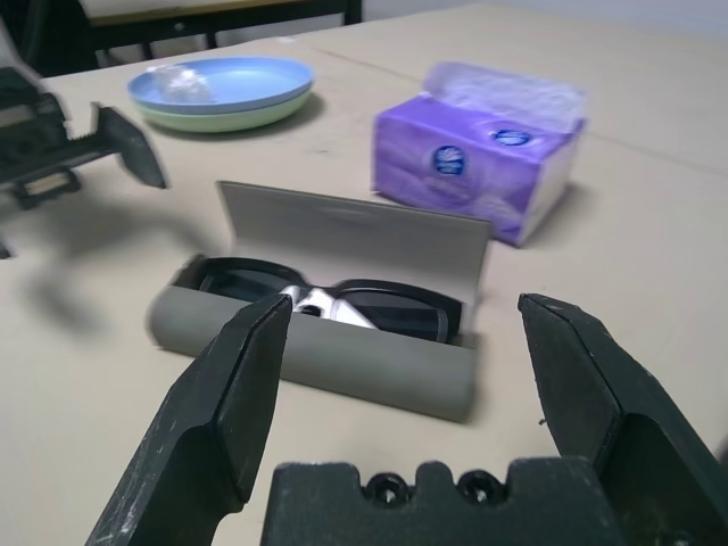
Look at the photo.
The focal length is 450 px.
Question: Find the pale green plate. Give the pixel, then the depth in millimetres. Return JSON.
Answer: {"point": [236, 118], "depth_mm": 418}

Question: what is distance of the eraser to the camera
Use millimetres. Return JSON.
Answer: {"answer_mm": null}

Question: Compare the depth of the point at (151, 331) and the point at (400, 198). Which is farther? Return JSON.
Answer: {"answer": "point at (400, 198)"}

